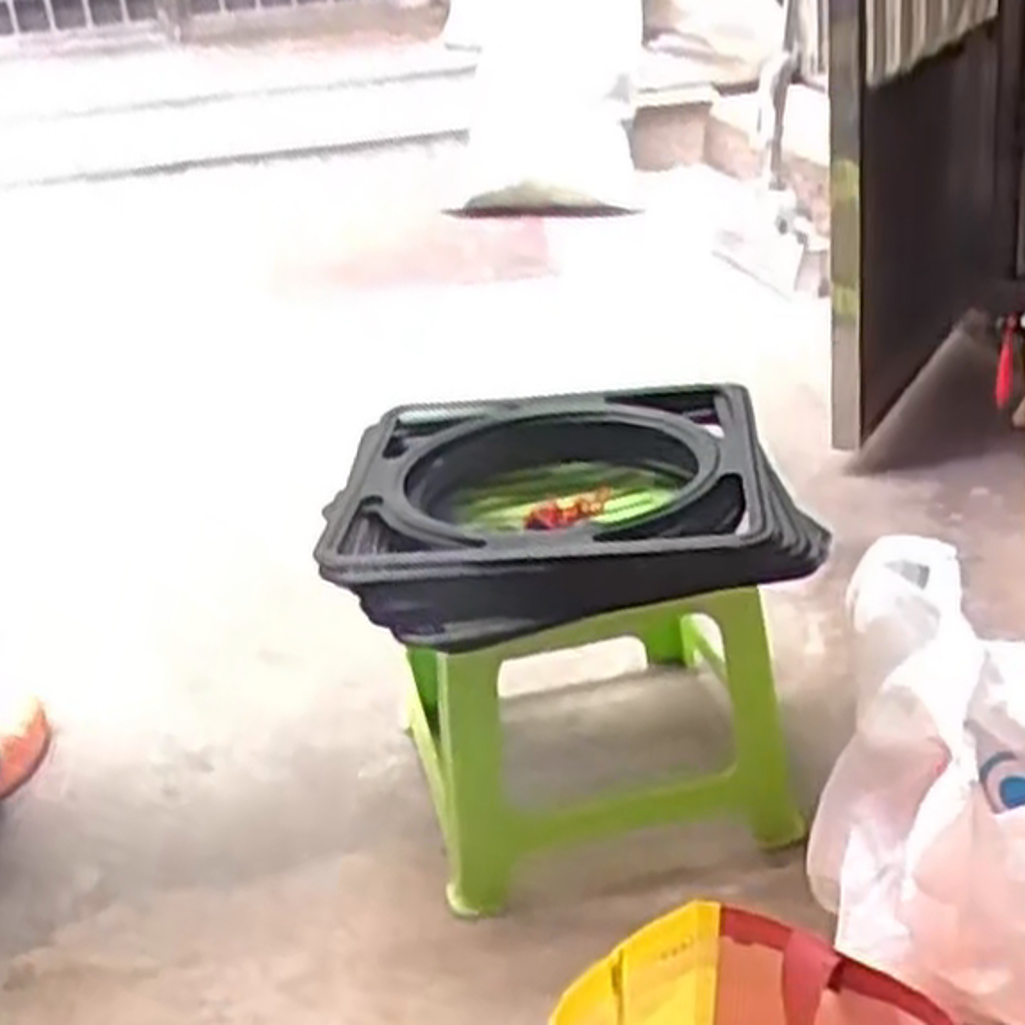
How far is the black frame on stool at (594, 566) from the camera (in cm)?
110.9
